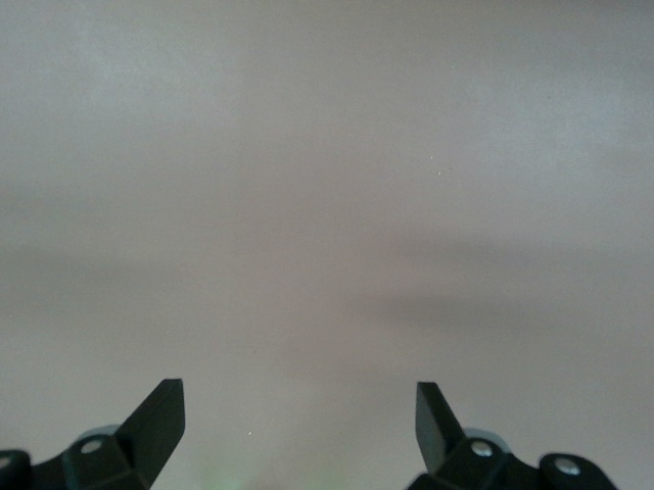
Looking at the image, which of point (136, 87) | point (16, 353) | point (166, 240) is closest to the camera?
point (136, 87)

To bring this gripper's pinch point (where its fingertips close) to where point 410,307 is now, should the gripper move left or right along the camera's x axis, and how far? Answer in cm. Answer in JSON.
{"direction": "right", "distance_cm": 12.4}

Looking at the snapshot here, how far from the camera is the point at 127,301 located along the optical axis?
21.33 inches

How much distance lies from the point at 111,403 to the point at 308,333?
0.312 metres

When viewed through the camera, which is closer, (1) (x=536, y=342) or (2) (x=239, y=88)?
(2) (x=239, y=88)

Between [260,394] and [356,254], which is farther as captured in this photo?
[260,394]

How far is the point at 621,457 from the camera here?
618 mm

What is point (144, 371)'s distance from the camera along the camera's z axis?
567 millimetres

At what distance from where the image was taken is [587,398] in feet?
1.944

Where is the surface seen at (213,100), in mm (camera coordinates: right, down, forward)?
(-143, -179, 482)

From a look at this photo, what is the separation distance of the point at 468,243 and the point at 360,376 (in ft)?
0.801

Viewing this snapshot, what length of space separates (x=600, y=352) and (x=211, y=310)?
0.567 m

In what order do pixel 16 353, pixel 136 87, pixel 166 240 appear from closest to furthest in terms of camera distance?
pixel 136 87 < pixel 166 240 < pixel 16 353

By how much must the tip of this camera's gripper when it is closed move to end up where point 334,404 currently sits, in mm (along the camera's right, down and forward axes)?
(18, 176, 422)

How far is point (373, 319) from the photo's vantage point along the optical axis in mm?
556

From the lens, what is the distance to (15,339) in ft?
1.808

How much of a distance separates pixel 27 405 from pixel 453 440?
69.1cm

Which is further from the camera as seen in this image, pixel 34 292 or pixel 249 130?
pixel 34 292

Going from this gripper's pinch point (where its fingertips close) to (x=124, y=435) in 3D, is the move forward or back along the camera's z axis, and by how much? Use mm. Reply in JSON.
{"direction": "back", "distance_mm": 50}

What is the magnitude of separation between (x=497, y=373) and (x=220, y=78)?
0.554 metres

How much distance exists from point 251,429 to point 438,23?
1.999 feet

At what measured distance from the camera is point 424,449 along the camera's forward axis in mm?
134

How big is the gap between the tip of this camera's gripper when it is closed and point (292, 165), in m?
0.378

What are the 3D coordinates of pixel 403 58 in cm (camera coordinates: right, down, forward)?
(8.9, -22.8, 47.6)

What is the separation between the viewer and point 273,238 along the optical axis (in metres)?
0.526

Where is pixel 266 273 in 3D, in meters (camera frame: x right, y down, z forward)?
(-0.086, 0.036, 0.537)

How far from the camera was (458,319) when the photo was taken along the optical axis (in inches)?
21.98
